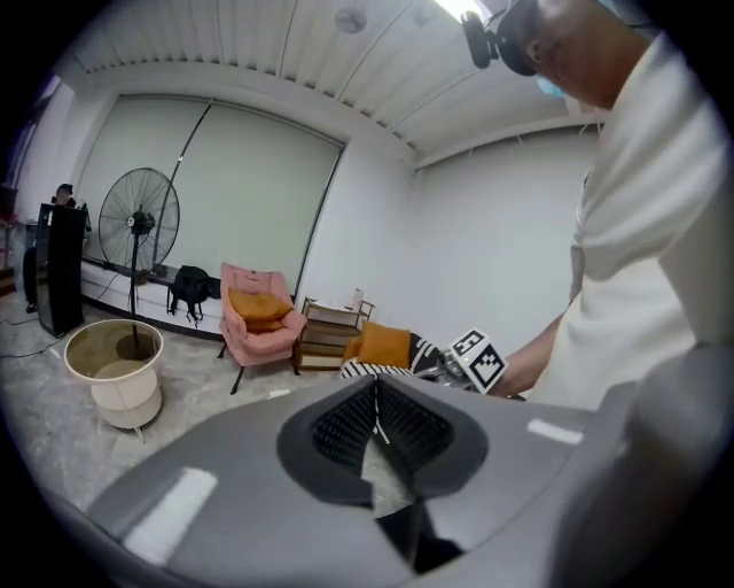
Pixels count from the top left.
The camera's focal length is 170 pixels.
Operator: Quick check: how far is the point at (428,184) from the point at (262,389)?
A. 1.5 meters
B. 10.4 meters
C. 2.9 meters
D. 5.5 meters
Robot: C.
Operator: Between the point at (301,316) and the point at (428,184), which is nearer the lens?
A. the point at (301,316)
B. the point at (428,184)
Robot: A.
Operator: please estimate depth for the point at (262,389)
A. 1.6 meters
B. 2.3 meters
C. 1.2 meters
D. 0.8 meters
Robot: C.
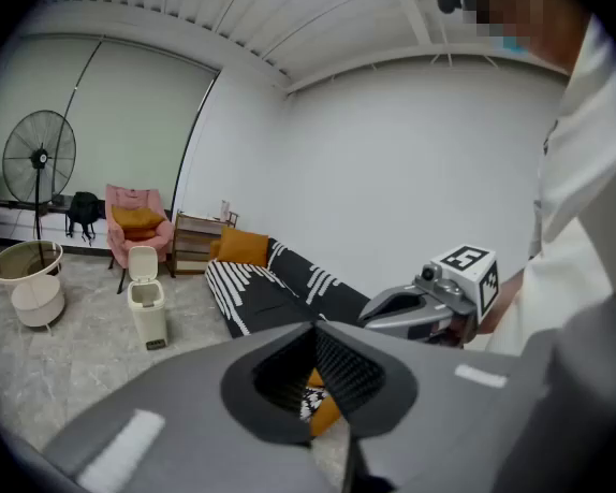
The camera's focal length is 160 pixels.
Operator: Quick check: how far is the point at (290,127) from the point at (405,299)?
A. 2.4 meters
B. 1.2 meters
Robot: A.
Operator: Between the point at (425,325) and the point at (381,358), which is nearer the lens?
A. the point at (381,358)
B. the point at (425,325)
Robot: A.
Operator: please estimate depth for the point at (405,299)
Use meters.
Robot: 0.2 meters
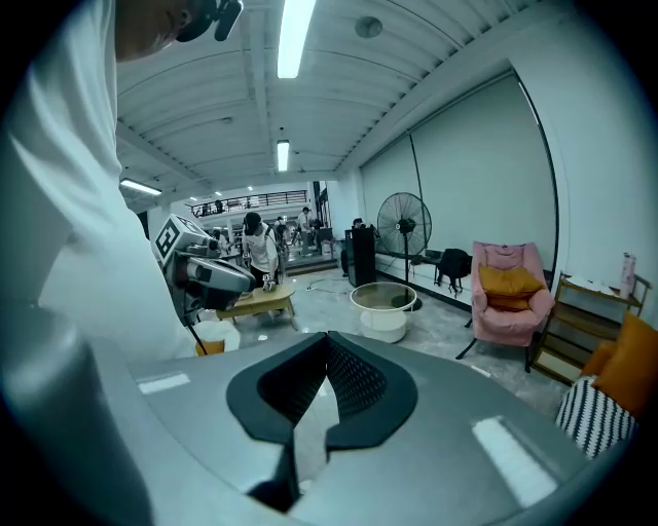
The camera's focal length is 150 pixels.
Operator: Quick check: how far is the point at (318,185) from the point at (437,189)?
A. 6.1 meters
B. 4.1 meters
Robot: B.
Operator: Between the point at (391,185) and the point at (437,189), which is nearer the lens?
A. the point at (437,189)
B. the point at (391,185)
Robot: A.
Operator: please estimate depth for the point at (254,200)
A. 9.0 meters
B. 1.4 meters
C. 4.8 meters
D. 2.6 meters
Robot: C.
